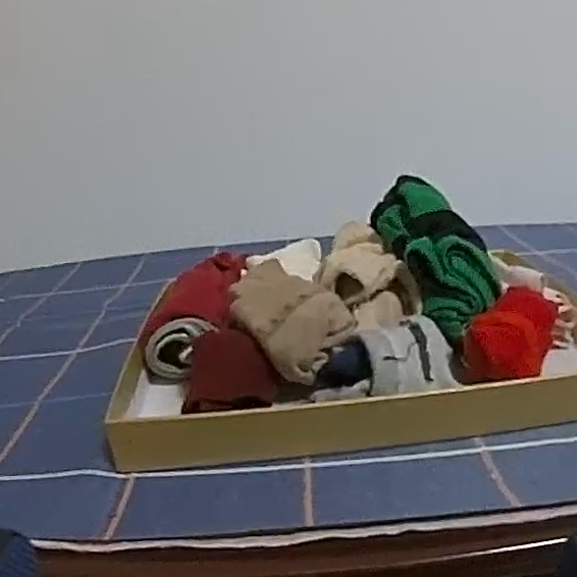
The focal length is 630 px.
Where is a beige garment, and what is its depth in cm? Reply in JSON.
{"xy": [293, 316], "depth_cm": 35.1}
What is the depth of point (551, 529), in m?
0.250
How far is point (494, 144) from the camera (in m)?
0.738
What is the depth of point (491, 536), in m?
0.252
